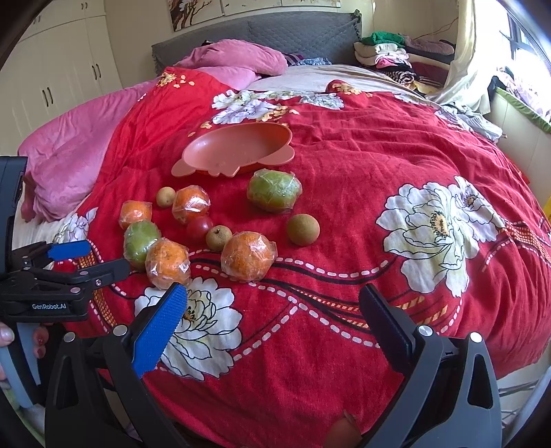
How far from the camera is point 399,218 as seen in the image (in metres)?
0.164

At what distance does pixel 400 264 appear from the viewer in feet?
0.455

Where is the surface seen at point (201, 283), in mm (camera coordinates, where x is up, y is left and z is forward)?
(-47, 59, 164)

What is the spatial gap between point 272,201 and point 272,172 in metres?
0.029

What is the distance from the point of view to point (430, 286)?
0.389 ft

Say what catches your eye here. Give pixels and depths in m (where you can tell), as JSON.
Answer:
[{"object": "grey padded headboard", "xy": [292, 32]}, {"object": "sunlit window", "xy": [528, 46]}, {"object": "red floral bedspread", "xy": [344, 172], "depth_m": 0.211}, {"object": "bed", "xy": [344, 144], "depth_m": 0.264}, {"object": "red flowered blanket", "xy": [379, 241], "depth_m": 0.157}]

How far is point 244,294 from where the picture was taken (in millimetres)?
151

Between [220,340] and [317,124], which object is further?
[317,124]

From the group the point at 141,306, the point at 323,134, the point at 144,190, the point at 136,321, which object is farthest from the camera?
the point at 323,134

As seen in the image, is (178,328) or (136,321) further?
(178,328)

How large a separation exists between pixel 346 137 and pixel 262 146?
12.5 centimetres

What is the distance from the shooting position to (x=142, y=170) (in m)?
0.333

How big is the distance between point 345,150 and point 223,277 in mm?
209

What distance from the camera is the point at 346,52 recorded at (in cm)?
137.5

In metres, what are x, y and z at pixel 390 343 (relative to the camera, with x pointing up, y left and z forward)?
(-0.048, -0.049, 0.069)

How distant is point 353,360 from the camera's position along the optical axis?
4.47 inches

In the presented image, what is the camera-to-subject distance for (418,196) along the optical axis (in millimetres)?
175

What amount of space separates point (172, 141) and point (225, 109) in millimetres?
169
